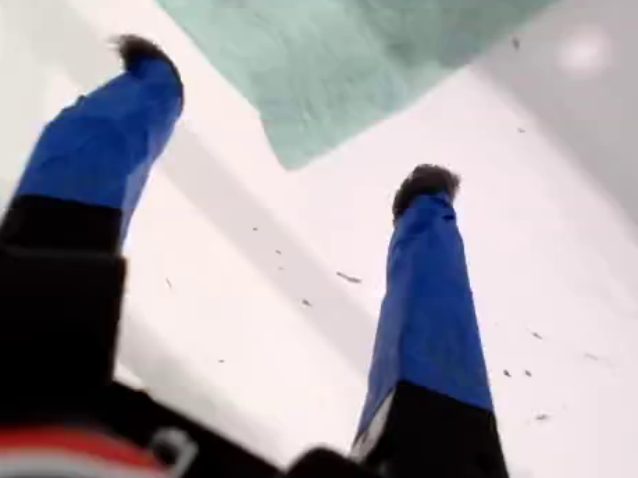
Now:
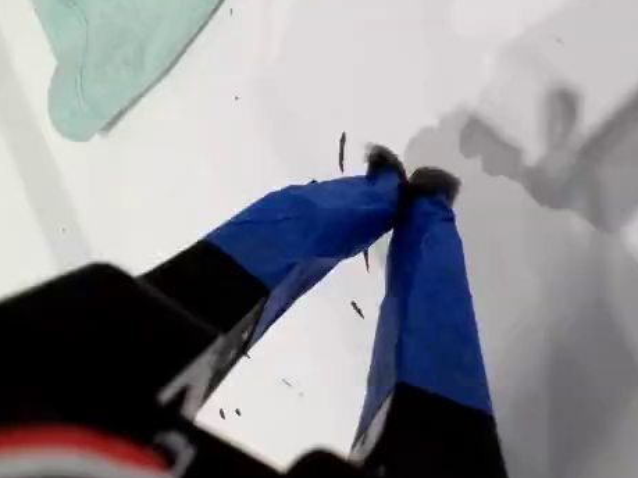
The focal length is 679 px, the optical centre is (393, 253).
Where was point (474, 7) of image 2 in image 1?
out of view
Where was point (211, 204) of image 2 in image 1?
[533, 196]
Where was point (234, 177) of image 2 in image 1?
[568, 173]
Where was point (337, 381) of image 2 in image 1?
out of view
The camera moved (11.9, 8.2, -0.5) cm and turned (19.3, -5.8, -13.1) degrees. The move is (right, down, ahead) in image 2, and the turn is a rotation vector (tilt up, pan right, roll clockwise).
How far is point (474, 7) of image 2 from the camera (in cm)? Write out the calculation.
Match in image 1: out of view, so can't triangulate
Depth by eye: about 14.7 cm
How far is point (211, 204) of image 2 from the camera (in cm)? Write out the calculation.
Match in image 1: (533, 196)
Lens distortion: small
Corrected for the turn = (533, 196) rotated by (-19.3, 5.8, 13.1) degrees = (596, 473)
Disparity in x = 596 - 211 = 385 px
Pixels from centre = 596 - 393 = 203 px
Depth = (focal length * move right - pixels from centre * move ahead) / disparity = (679 * 11.9 - 203 * (-0.5)) / 385 = (8080.1 - (-101.5)) / 385 = 8181.6 / 385 = 21.3 cm
